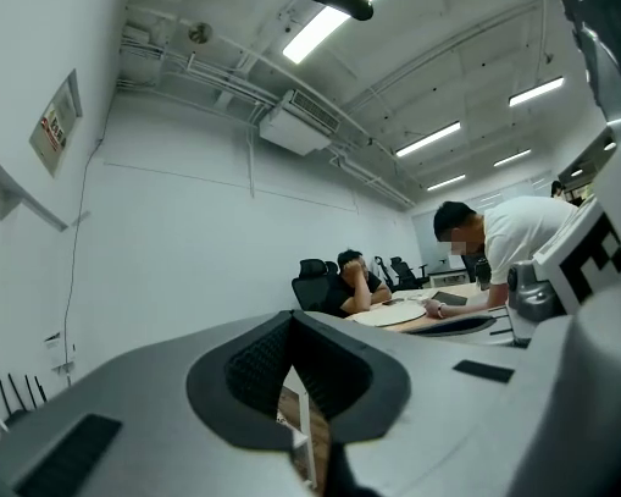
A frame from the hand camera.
<question>distance from camera to the spot at pixel (187, 166)? Answer in feet.</question>
<answer>5</answer>
<question>distance camera the spot at pixel (411, 125)
Answer in feet.</question>
<answer>9</answer>
<question>Let me know the depth of the spot at pixel (140, 175). Answer in feet.</question>
<answer>4</answer>
<question>Please compare the spot at pixel (208, 121) and the spot at pixel (138, 120) and say which is nearer to the camera.</question>
<answer>spot at pixel (138, 120)</answer>
<question>Estimate the distance from the camera to the spot at pixel (182, 291). Answer in feet.</question>
<answer>4</answer>
